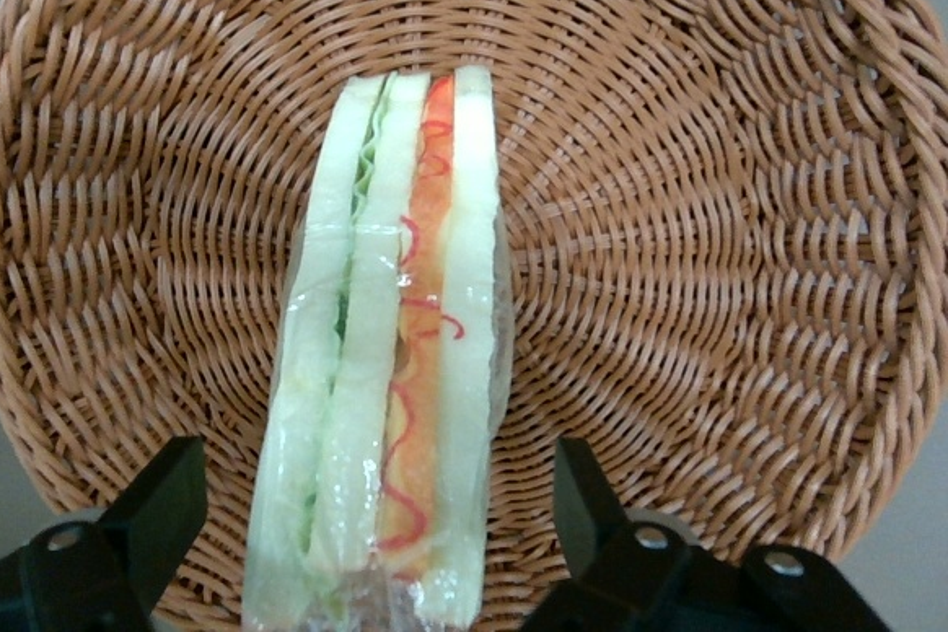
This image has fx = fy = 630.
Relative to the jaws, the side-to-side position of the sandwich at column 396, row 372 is 0.4 centimetres to the right.
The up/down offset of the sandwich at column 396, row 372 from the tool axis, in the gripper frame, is 2.8 centimetres up.
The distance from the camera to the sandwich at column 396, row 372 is 14.1 centimetres.
